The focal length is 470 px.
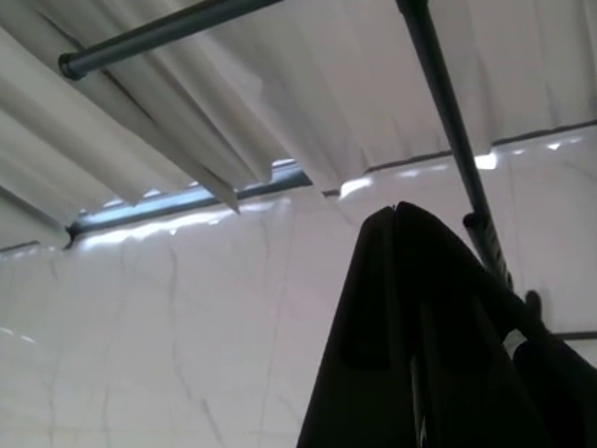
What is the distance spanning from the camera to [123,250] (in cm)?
221.0

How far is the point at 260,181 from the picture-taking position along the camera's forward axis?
180.9 centimetres

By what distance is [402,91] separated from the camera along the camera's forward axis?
4.737 ft

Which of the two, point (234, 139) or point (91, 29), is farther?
point (234, 139)

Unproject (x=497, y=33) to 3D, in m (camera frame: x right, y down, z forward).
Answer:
(0.544, -0.521, 1.232)

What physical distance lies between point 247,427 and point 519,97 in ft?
4.331

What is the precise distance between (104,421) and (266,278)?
764 millimetres

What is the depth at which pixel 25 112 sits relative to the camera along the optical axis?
1801mm

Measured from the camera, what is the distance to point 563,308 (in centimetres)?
117.0

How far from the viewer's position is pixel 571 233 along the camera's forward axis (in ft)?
4.127

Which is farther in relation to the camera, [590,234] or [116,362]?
[116,362]

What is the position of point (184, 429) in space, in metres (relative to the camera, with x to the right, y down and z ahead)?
(-0.367, 0.672, 1.561)

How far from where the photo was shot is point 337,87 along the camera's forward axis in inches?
57.86

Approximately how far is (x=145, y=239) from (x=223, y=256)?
0.481m

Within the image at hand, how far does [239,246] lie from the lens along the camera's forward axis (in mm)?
1878

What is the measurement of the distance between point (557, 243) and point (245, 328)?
41.38 inches

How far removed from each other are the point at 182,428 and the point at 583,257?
1345 millimetres

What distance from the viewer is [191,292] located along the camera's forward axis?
1874mm

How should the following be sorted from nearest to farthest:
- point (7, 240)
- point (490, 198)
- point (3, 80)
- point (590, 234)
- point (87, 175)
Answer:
point (590, 234), point (490, 198), point (3, 80), point (87, 175), point (7, 240)

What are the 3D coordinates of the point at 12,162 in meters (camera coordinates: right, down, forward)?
(-1.157, -0.249, 2.067)

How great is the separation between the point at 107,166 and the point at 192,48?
2.783 ft

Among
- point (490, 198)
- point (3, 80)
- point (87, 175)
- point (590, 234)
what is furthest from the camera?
point (87, 175)

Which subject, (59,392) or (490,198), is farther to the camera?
(59,392)
